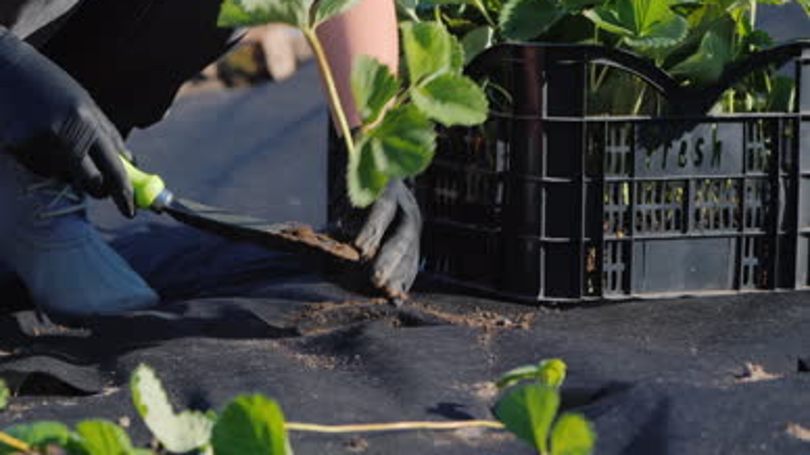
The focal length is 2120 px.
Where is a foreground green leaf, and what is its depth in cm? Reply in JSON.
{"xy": [268, 7], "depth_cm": 164.9}
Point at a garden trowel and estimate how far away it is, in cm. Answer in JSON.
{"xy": [234, 222], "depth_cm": 210.2}
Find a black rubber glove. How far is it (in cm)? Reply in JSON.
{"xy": [42, 115], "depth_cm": 192.7}
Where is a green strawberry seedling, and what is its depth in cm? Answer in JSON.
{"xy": [374, 82], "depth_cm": 167.2}
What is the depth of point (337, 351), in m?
2.034
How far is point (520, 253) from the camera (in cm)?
222.4
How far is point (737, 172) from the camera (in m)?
2.207
